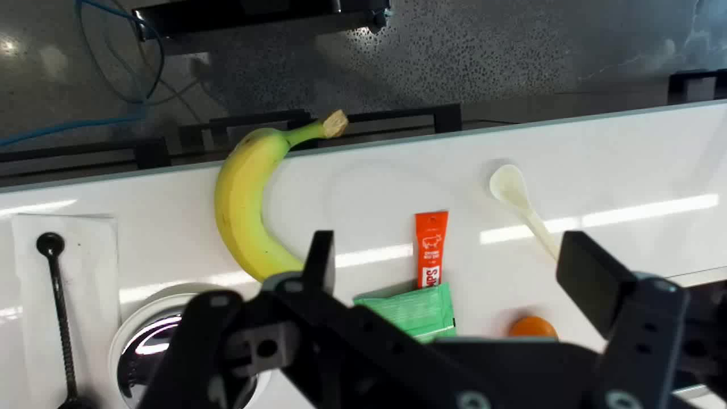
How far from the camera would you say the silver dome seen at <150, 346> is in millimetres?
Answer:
about 386 mm
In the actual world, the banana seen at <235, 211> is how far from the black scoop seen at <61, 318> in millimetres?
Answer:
about 190 mm
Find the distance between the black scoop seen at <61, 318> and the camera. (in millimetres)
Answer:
about 378 mm
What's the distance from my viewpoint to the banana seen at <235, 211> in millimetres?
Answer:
about 364 mm
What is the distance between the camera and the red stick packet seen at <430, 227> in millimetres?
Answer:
about 428 mm
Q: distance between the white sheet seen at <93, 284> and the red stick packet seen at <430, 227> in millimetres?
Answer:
about 325 mm
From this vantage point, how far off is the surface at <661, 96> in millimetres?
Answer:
about 1393 mm
